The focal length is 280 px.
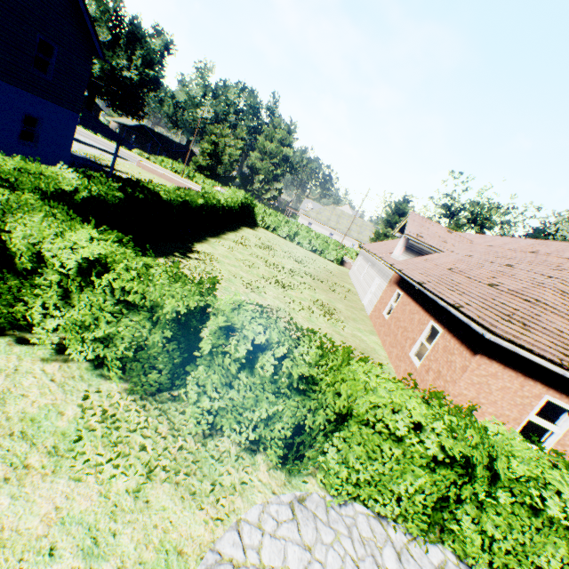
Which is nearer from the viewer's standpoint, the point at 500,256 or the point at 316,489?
the point at 316,489

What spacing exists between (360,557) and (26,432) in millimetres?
5019

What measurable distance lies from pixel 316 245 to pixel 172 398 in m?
31.0

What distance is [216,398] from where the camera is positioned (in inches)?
189

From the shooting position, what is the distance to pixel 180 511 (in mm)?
3732

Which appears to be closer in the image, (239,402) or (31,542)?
(31,542)

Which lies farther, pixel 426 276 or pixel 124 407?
pixel 426 276

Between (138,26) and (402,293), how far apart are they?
228 ft

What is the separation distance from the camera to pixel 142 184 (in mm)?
12430

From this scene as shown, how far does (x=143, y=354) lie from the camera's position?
14.9ft

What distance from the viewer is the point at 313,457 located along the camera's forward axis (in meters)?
4.88

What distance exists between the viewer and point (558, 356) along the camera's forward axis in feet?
23.7

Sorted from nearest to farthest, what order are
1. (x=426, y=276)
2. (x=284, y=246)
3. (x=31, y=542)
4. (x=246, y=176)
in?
1. (x=31, y=542)
2. (x=426, y=276)
3. (x=284, y=246)
4. (x=246, y=176)

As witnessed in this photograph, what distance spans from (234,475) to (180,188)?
15780 millimetres

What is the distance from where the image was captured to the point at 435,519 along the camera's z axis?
15.3 feet

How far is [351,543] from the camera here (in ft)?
14.2

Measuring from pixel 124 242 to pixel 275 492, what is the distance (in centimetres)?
521

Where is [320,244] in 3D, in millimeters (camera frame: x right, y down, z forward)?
(4410, -4845, 34844)

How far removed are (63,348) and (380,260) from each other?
1854cm

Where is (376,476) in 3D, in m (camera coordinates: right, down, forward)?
(1.44, 3.00, 4.46)

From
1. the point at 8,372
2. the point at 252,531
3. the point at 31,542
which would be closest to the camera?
the point at 31,542

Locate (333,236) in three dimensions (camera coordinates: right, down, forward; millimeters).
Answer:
(10401, -10213, 59969)

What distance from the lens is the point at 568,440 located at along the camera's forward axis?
25.5 feet
